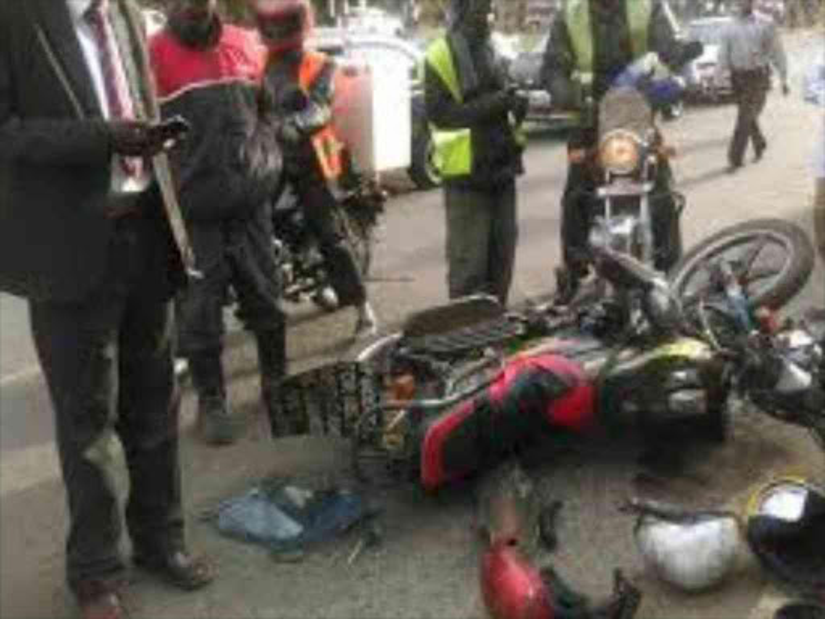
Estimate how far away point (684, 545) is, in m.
4.305
